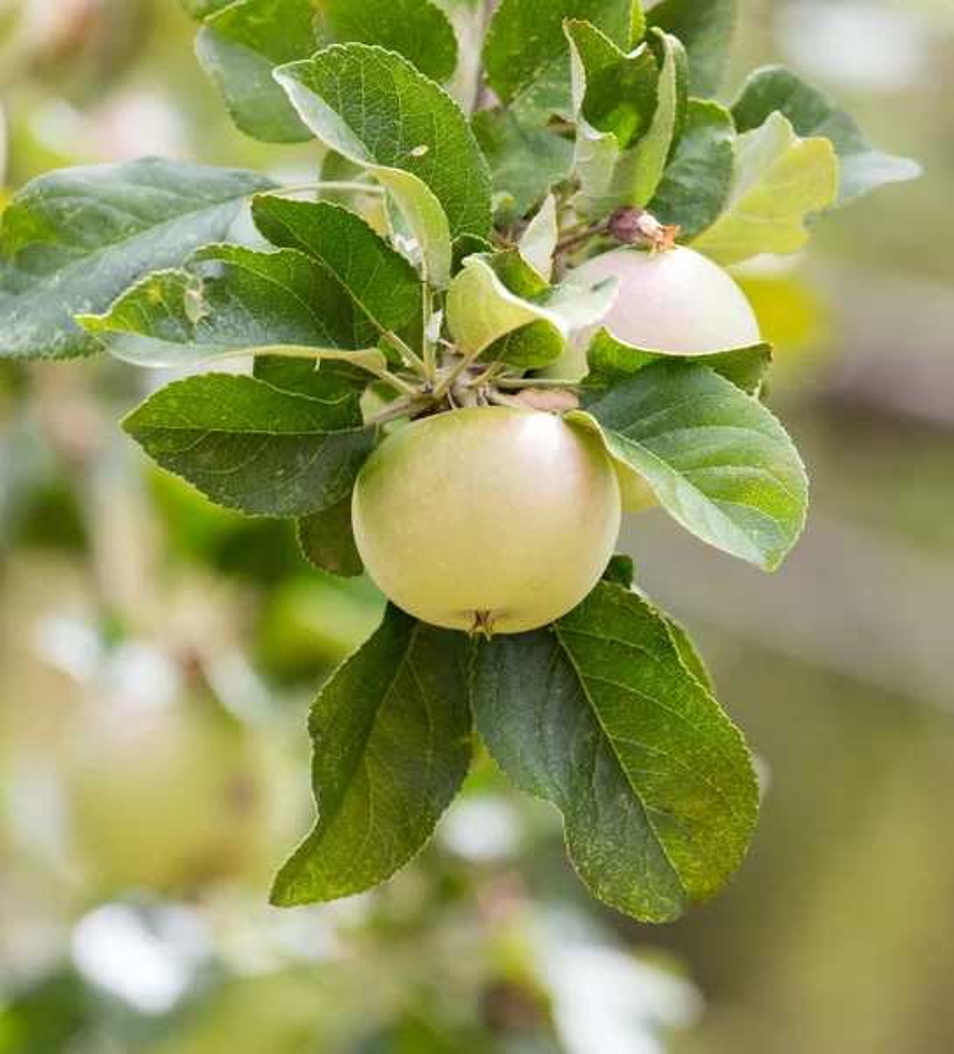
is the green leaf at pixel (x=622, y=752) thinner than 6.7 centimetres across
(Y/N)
Y
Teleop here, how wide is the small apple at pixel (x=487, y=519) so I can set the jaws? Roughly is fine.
That'd be about 5 centimetres.
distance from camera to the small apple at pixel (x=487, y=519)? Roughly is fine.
Maybe 42 centimetres.
